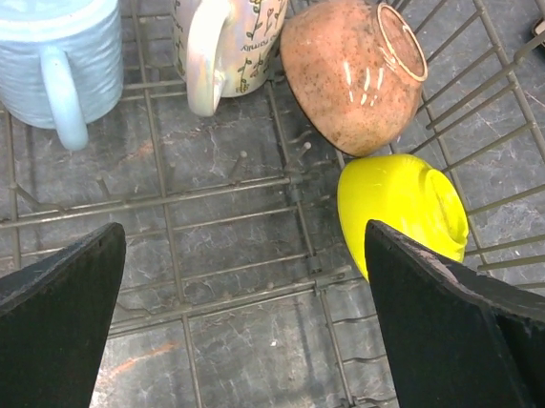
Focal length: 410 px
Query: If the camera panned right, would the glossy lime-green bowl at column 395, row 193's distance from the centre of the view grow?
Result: No.
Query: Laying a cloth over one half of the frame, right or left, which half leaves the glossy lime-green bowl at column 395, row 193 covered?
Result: Right.
